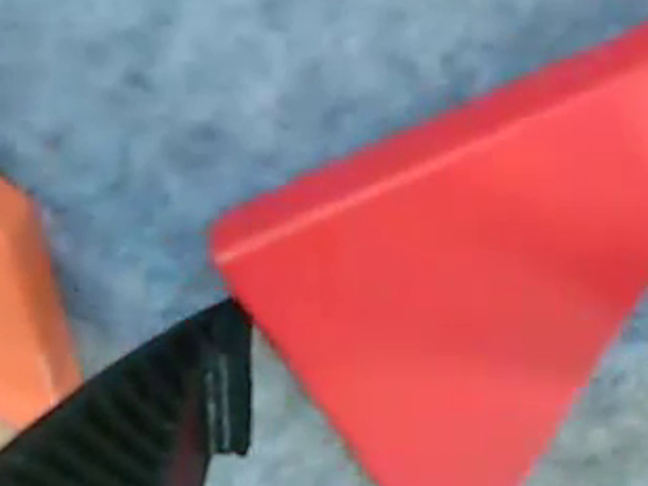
Input: How far does the spot at (432, 104) sit from the spot at (106, 297) (m)? Just the number.
Output: 0.048
Input: Which is at a greater distance from the camera, the spot at (432, 104) or the spot at (520, 484)?
Output: spot at (520, 484)
Input: How far is the spot at (396, 200) from me, looking through this camera (m)? Just the number.
Output: 0.098
Input: Estimate the distance that separates the spot at (520, 484) and the spot at (264, 13). Give it in m. Just the number.
Output: 0.073
Input: Is the spot at (489, 5) or the spot at (106, 297) the nearer one?
Output: spot at (489, 5)
Input: I'm wondering how far the spot at (489, 5) is from the spot at (396, 200). Give it in m. Just the number.
Output: 0.022
Input: From the camera, how far is the spot at (28, 306) (m)? Just the number.
Output: 0.108
